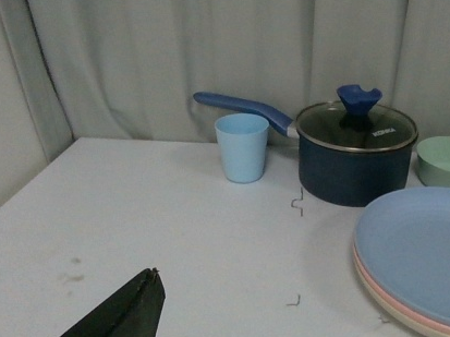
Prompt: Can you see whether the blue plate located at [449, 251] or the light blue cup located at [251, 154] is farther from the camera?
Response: the light blue cup

